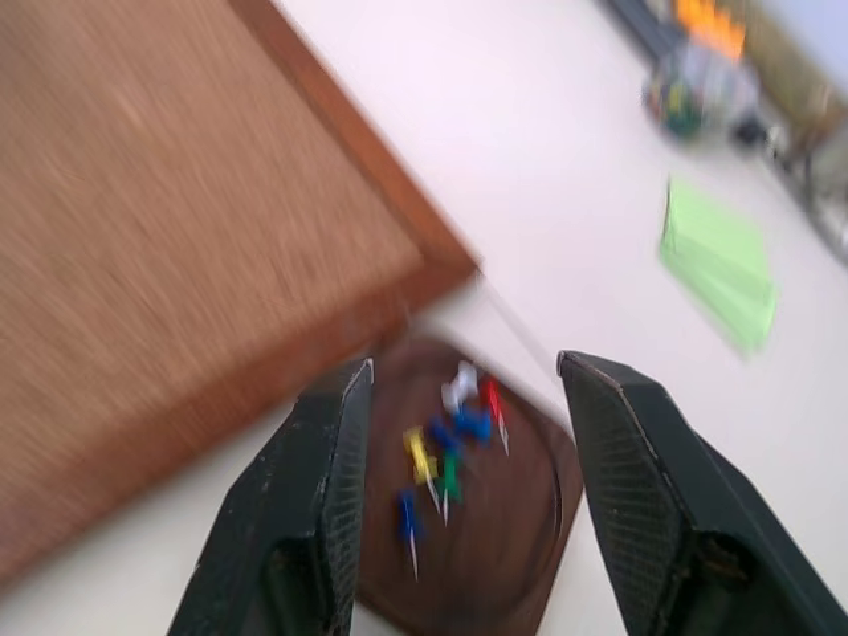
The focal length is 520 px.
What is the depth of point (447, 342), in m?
0.192
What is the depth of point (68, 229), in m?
0.153
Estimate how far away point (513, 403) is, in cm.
19.3
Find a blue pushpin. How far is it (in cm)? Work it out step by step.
Pixel: (472, 423)
Edge pixels: (454, 416), (491, 428)
Size in pixels = √((491 − 454)² + (428 − 416)²) = 39 px
Actual size ≈ 1.4 cm
Distance from the camera = focal length × actual size ÷ size in pixels = 520 × 1.4 ÷ 39 = 18.7 cm
